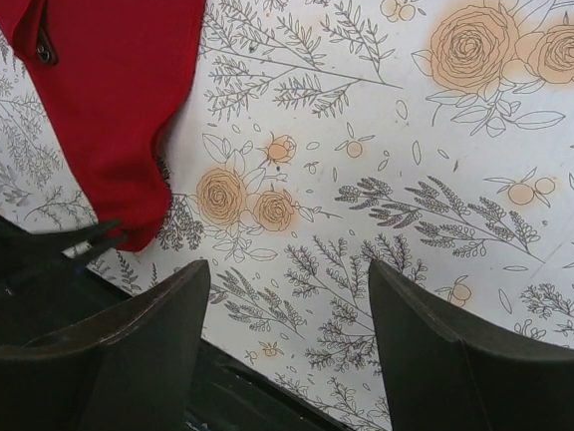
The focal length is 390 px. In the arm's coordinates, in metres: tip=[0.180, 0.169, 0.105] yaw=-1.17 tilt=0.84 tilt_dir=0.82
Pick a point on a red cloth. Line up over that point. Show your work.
Red cloth: pixel (124, 32)
Going straight down, the gripper lands at: (354, 233)
Gap right in the picture ≈ -0.170 m
Gap up in the picture ≈ 0.136 m
Picture right, in the arm's axes = (cos(yaw), sin(yaw)) = (cos(-1.17), sin(-1.17)) = (0.390, -0.921)
Picture up, in the arm's axes = (-sin(yaw), cos(yaw)) = (0.921, 0.390)
Move = gap right × picture right + gap up × picture up = -0.170 × (0.390, -0.921) + 0.136 × (0.921, 0.390) = (0.059, 0.210) m
Goal = tip + move = (0.180, 0.169) + (0.059, 0.210) = (0.239, 0.379) m
Distance to move = √(0.059² + 0.210²) = 0.218 m
Lined up before the move (within 0.02 m)? 0.218 ≥ 0.02, so no
